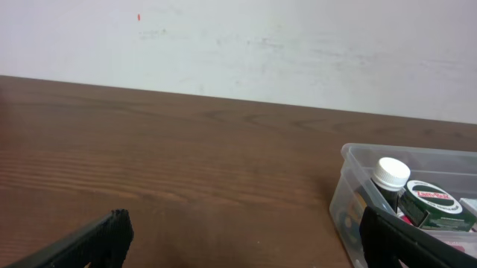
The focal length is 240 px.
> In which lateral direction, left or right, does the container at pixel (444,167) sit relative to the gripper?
The container at pixel (444,167)? right.
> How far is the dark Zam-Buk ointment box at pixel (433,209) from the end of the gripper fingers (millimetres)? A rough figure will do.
My estimate: 269 mm.
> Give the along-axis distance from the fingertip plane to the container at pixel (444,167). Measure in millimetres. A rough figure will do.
196 mm or so.
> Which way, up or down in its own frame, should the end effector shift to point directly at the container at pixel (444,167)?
The gripper should go down.
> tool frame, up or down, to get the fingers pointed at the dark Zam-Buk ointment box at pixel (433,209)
Move the gripper down.
